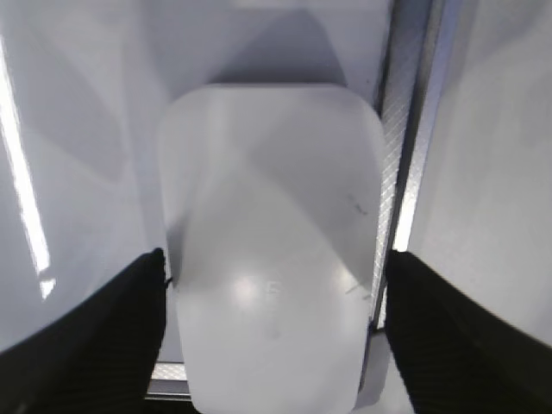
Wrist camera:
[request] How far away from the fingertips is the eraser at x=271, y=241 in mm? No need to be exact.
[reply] Around 11 mm to the eraser at x=271, y=241.
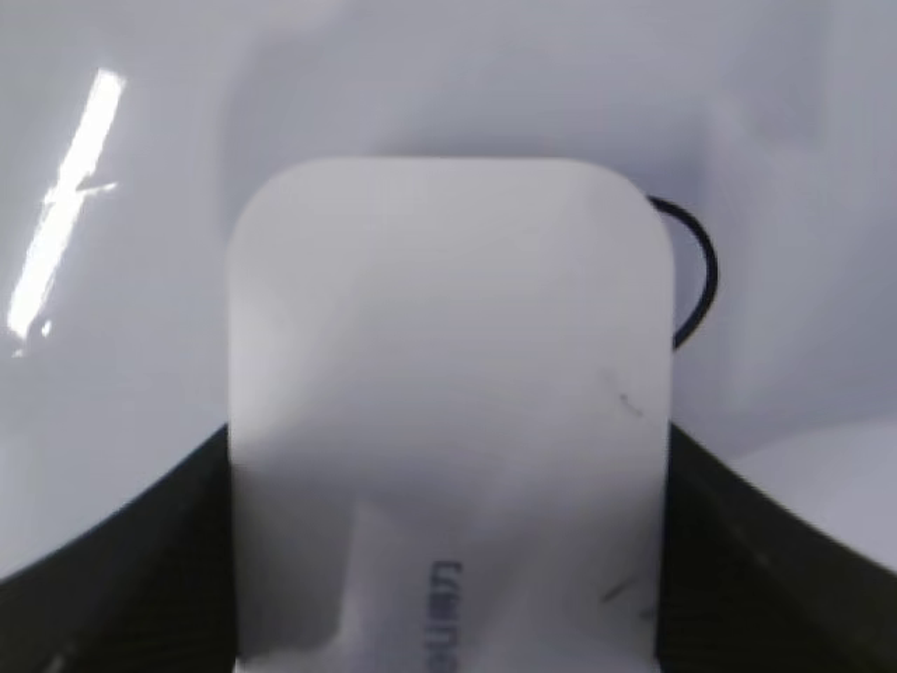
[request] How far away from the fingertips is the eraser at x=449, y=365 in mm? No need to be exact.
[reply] Around 31 mm to the eraser at x=449, y=365.
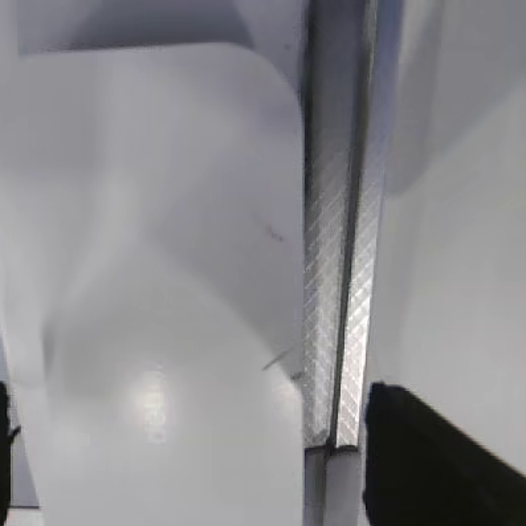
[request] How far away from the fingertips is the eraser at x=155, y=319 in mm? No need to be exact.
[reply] Around 22 mm to the eraser at x=155, y=319.
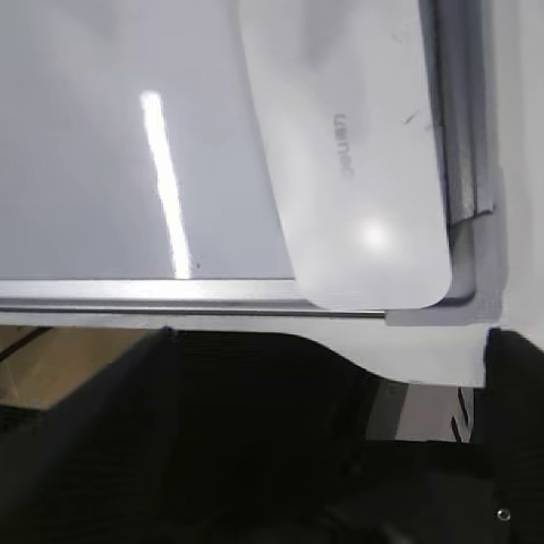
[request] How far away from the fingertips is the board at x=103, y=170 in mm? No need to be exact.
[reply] Around 189 mm to the board at x=103, y=170.
